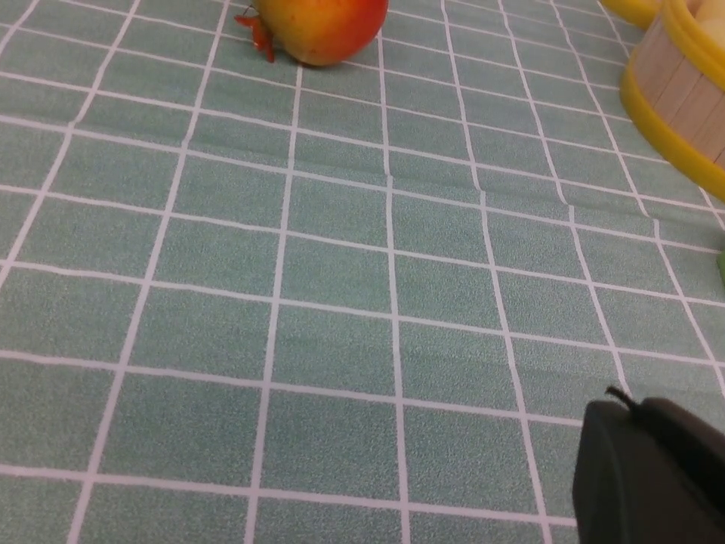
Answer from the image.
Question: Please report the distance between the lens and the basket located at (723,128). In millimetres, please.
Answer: Around 379 mm.

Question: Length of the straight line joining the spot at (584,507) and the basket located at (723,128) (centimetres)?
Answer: Approximately 33.5 cm.

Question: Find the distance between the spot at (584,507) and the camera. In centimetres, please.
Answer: It's about 11.1 cm away.

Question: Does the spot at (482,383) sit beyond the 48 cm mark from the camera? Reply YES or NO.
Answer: NO

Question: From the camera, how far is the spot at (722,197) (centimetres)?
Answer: 39.2 cm.

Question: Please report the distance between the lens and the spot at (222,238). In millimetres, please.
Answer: The depth is 277 mm.

